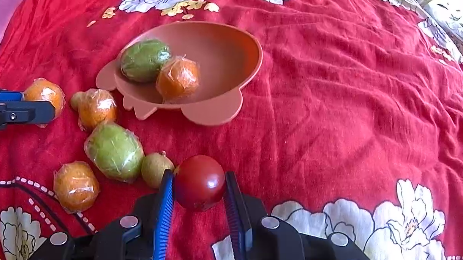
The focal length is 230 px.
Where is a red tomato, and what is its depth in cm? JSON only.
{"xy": [200, 182], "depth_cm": 10.9}
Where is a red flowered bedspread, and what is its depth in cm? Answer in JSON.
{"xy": [353, 98], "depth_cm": 17.3}
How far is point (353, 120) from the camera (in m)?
0.161
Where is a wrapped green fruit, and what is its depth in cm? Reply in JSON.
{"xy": [114, 151], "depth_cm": 16.2}
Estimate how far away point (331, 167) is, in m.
0.136
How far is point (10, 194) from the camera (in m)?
0.168
